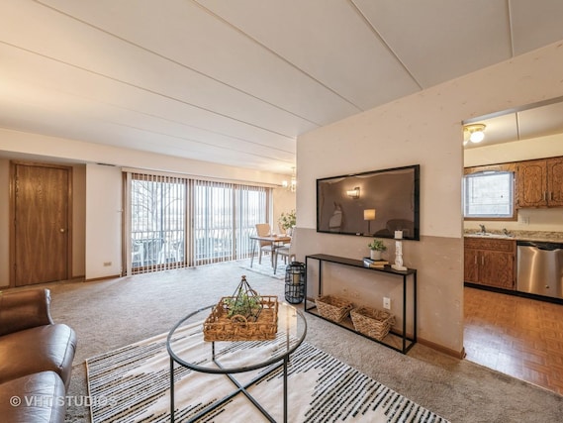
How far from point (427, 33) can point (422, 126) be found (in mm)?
914

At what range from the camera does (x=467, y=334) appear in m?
2.39

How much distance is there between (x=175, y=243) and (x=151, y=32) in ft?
15.2

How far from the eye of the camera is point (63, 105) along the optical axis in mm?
2746

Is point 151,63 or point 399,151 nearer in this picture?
point 151,63

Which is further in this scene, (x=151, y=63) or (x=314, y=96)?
(x=314, y=96)

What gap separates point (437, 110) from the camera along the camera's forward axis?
212cm

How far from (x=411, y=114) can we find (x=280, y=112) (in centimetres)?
143

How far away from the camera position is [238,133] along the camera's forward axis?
11.7 feet

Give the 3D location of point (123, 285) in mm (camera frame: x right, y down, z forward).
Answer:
(-2746, 1297, 4230)

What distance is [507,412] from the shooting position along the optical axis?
1.42 metres

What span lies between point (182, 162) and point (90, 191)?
1710 mm

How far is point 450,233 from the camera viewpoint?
2055 millimetres

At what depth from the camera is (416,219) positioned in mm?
2239

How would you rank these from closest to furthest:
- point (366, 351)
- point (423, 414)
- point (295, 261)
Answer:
1. point (423, 414)
2. point (366, 351)
3. point (295, 261)

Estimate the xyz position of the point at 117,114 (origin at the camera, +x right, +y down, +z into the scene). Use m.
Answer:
(-1.99, -1.19, 2.96)

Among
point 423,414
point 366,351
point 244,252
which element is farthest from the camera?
point 244,252

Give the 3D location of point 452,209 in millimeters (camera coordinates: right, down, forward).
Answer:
(1577, -19, 2048)

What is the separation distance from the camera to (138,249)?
5.08 meters

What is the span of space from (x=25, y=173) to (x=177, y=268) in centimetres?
311

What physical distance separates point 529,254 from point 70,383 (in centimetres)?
546

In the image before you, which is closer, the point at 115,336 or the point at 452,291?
the point at 452,291

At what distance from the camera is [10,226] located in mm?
4202
